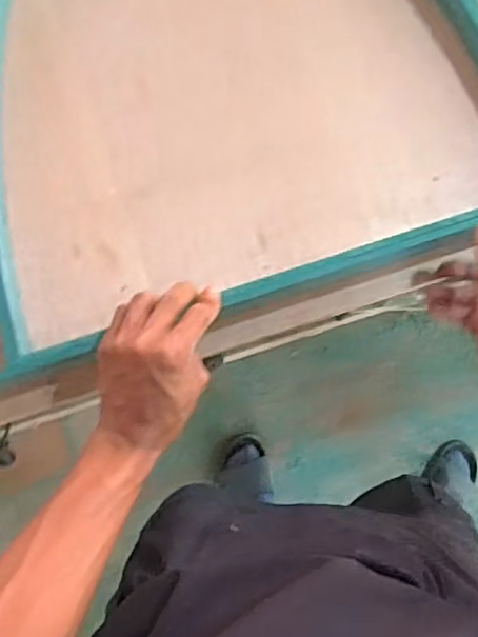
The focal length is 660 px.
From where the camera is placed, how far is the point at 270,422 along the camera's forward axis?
1363 millimetres

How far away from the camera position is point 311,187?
0.61 m

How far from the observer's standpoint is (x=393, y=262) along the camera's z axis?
1.936 ft

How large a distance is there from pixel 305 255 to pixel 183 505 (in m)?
0.24

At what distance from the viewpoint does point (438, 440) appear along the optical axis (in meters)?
1.37

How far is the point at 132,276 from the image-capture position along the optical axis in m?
0.59

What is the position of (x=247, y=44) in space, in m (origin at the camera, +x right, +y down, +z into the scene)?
(0.012, -0.230, 0.619)

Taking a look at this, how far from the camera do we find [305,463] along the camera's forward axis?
1.37m

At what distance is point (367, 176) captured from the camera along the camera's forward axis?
1.994ft

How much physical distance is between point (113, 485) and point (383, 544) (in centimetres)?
20.4

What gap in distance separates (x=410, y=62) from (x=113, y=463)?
0.43m

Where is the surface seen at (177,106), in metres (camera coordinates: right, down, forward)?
(-0.049, -0.174, 0.608)

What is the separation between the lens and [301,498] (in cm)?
135.2

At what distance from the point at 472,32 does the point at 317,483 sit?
97.4cm

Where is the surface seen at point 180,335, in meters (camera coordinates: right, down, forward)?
(-0.041, 0.017, 0.499)

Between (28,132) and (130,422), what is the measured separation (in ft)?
0.87

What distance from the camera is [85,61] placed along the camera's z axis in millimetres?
611
